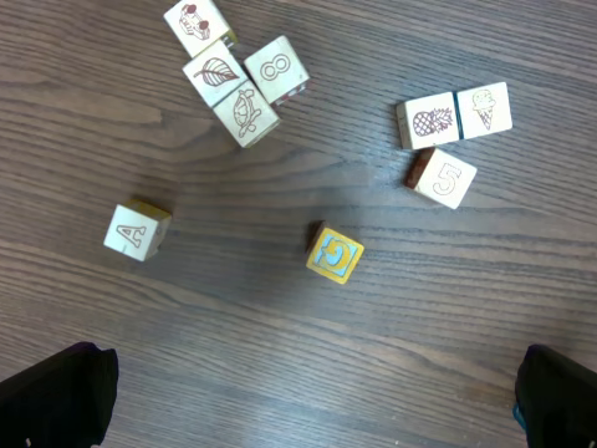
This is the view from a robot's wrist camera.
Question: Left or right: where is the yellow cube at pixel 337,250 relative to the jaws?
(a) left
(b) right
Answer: (b) right

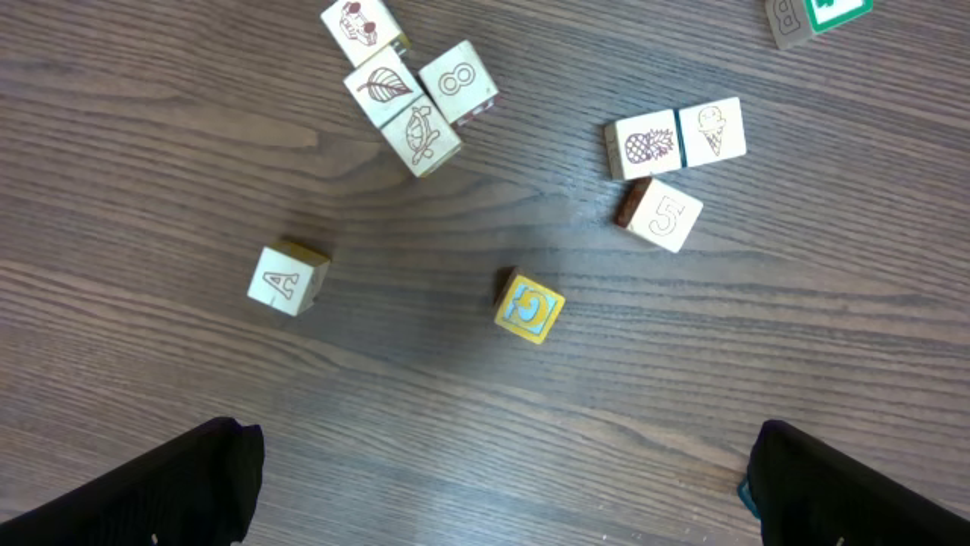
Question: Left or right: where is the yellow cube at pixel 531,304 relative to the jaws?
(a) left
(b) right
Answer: (b) right

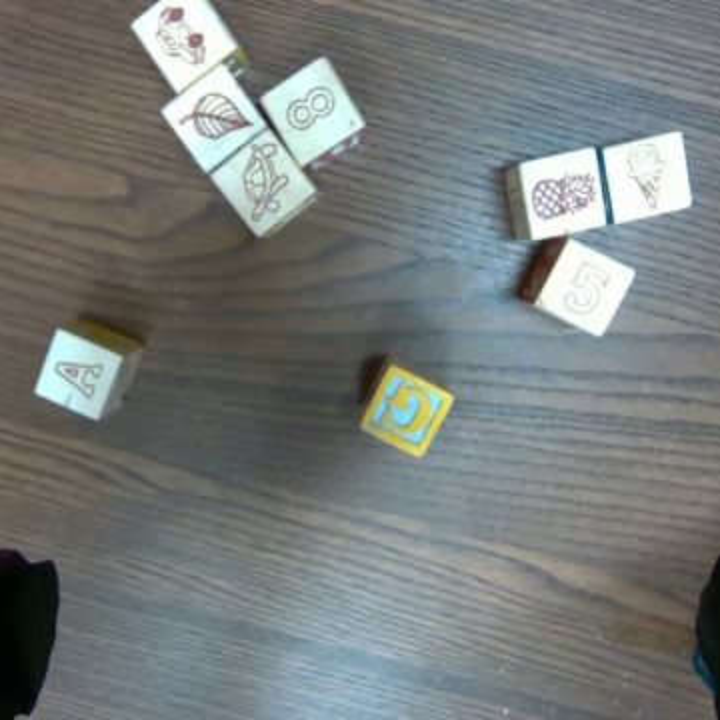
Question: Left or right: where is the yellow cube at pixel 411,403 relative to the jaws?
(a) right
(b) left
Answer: (a) right

